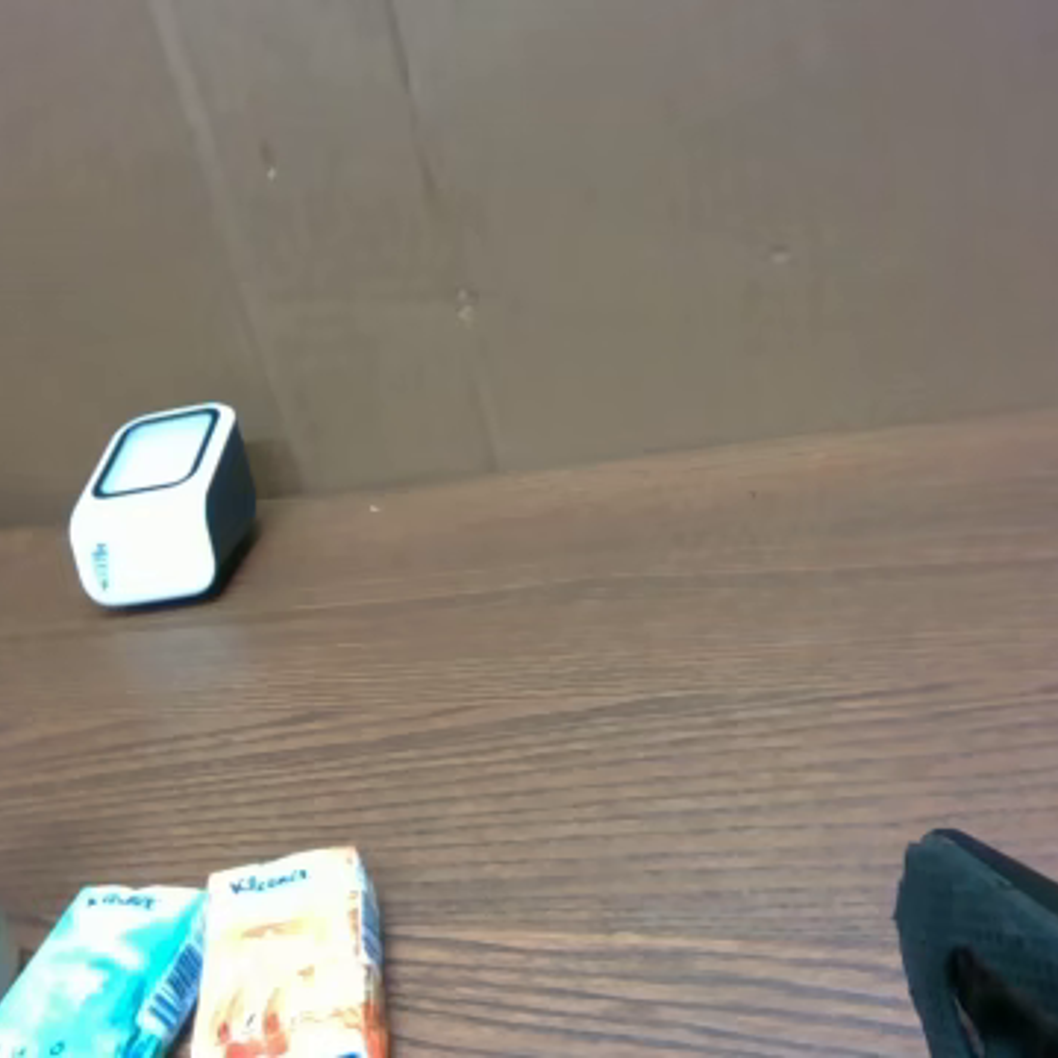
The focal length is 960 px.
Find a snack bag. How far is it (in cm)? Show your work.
Pixel: (295, 950)
Opposite edges: (207, 952), (380, 952)
Apparent size = 380 - 207 = 173 px
True size ≈ 5.3 cm
Depth = focal length × true size / apparent size = 960 × 5.3 / 173 = 29.4 cm
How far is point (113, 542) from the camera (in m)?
0.564
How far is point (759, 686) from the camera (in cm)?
38.9
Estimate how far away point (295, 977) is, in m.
0.281
